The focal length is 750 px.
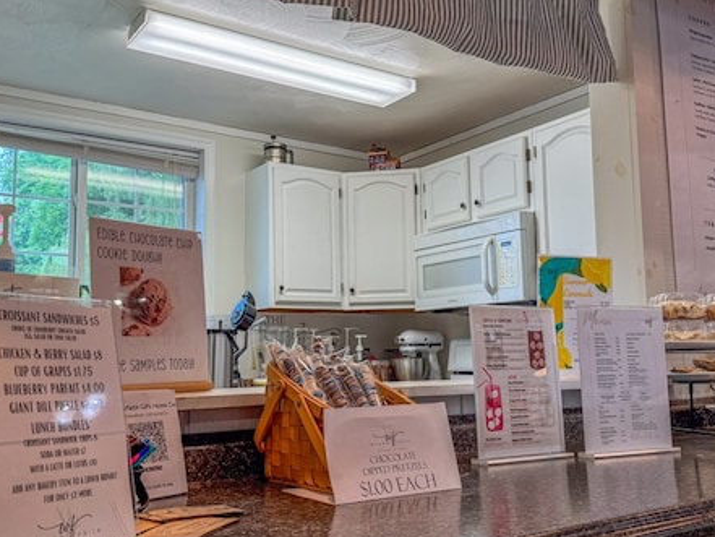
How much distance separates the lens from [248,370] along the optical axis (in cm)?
413

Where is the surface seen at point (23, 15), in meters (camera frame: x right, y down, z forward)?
(-1.31, -0.99, 2.93)

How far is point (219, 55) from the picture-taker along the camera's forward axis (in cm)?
312

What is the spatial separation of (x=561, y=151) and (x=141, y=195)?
227 centimetres

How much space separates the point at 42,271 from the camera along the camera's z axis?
380 centimetres

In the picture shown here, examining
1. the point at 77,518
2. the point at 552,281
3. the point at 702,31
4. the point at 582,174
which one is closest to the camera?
the point at 77,518

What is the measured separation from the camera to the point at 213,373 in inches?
155

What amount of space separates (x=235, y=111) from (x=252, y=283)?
0.97m

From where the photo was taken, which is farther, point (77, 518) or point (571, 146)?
point (571, 146)

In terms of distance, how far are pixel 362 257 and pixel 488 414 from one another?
3.06 metres

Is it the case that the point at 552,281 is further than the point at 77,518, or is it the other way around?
the point at 552,281

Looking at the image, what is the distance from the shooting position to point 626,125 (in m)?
2.20

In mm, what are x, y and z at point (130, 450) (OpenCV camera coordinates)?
(-275, 220, 902)

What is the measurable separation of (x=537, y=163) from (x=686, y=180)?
1430 millimetres

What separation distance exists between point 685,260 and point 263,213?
2.49 metres

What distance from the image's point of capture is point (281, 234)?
416cm

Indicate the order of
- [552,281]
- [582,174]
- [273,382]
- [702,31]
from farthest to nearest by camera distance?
1. [582,174]
2. [702,31]
3. [552,281]
4. [273,382]

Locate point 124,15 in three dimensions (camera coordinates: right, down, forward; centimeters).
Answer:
(-92, -99, 293)

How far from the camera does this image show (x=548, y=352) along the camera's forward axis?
4.77 ft

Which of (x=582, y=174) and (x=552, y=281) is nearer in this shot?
(x=552, y=281)

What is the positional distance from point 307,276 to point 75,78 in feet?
5.17

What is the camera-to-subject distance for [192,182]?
4.31 meters

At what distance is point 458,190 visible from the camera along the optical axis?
163 inches
